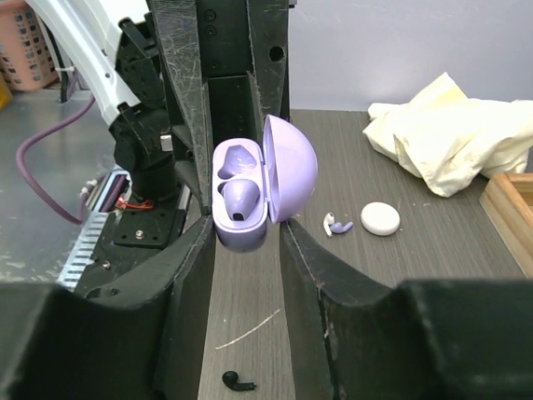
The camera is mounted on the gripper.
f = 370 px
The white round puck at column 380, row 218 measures 5.0 cm across.
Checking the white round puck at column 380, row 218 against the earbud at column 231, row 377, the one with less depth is the earbud.
